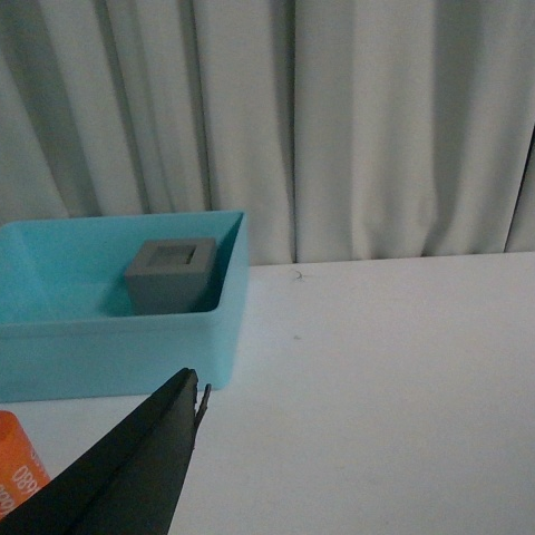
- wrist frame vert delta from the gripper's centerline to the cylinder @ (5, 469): 21 cm down
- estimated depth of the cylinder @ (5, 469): 31 cm
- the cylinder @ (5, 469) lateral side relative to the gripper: left
